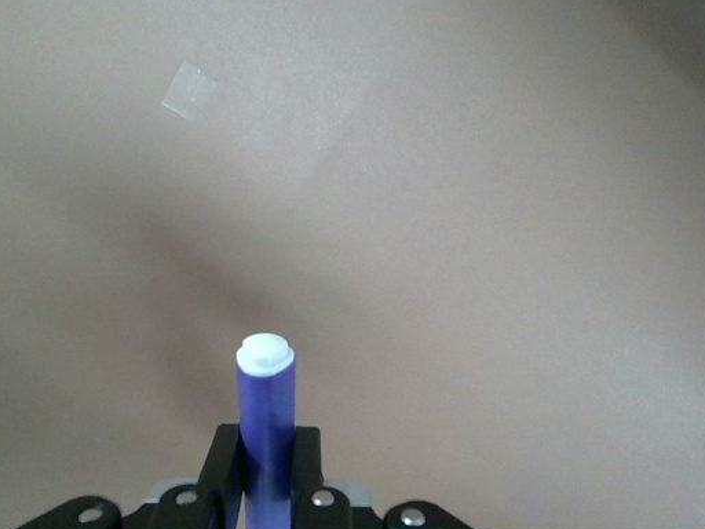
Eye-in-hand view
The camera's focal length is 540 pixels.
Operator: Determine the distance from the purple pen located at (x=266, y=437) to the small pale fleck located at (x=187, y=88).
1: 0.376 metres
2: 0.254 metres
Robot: 2
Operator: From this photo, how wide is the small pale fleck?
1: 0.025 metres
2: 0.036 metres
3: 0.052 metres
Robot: 1
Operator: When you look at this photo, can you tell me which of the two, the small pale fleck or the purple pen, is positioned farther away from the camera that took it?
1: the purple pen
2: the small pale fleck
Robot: 2
